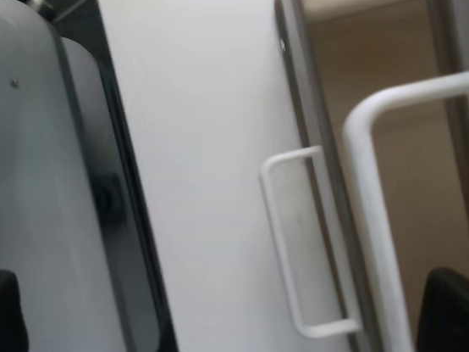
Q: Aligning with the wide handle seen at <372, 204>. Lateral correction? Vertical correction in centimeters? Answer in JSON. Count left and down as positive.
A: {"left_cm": -3.8, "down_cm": -1.5}
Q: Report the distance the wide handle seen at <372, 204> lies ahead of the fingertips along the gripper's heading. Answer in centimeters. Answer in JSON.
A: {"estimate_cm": 0.8}
